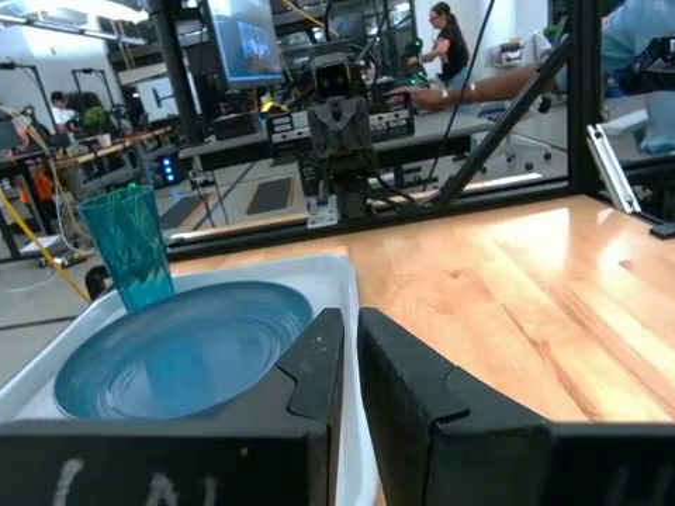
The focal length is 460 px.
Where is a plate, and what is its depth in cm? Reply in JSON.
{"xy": [186, 352], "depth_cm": 48.3}
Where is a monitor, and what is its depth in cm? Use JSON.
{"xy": [239, 56], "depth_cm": 109.7}
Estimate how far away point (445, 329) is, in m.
0.436
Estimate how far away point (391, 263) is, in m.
0.608
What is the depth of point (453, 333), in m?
0.425
